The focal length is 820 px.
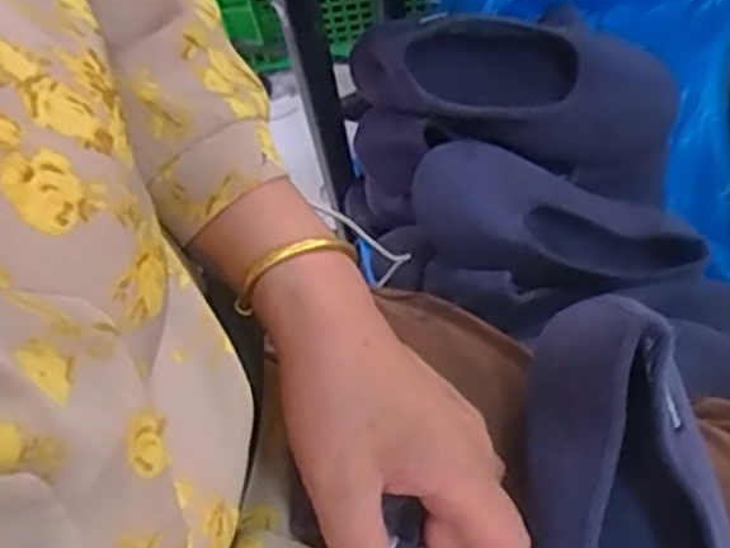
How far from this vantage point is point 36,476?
20.2cm

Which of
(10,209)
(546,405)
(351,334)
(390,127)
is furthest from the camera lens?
(390,127)

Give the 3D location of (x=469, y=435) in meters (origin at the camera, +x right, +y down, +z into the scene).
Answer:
(0.040, 0.063, 0.313)

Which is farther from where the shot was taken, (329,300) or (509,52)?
(509,52)

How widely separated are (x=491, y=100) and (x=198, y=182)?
35.5 cm

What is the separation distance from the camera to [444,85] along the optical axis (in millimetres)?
640

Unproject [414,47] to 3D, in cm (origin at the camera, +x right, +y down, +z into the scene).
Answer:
(4.1, -16.7, 65.0)

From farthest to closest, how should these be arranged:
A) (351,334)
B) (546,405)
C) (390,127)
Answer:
(390,127)
(546,405)
(351,334)

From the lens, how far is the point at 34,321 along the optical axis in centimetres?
21.5

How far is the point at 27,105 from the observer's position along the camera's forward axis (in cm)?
23.7

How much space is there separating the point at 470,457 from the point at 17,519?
0.158 m

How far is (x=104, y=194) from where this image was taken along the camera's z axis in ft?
0.792

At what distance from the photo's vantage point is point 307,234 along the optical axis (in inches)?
13.73

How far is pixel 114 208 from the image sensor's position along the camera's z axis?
0.244m

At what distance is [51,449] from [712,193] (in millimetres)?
748

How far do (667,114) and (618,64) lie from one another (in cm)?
5.8

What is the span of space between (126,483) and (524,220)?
46.6 centimetres

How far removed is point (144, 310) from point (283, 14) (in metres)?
0.430

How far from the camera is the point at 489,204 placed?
0.637m

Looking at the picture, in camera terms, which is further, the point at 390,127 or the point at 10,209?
the point at 390,127

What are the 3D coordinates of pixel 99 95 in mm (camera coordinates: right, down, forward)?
(-71, -48, 253)

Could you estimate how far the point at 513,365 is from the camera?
16.71 inches
